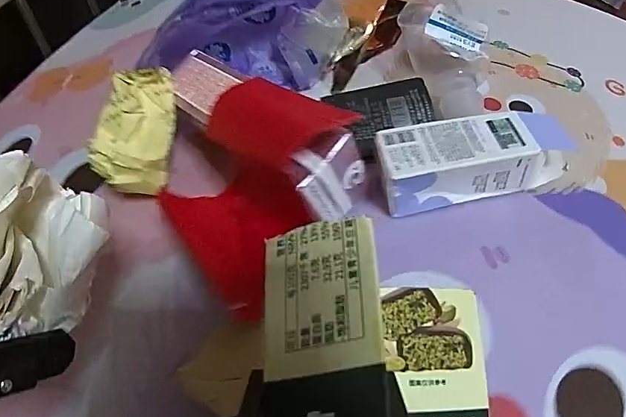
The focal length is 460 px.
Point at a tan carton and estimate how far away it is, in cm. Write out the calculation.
Position in the image: (216, 379)
Opposite edges: (199, 403), (253, 324)
Apparent size = √((253 - 199)² + (403 - 324)²) = 96 px
Real size ≈ 4.2 cm
Depth = focal length · real size / apparent size = 460 · 4.2 / 96 = 20.1 cm
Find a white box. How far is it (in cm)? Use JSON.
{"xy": [462, 162], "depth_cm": 22.0}
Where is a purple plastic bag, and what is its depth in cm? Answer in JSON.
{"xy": [239, 21], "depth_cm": 27.0}
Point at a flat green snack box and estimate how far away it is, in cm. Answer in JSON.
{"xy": [440, 349], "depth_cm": 15.4}
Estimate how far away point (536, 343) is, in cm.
20.4
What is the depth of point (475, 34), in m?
0.288
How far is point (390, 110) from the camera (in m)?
0.278
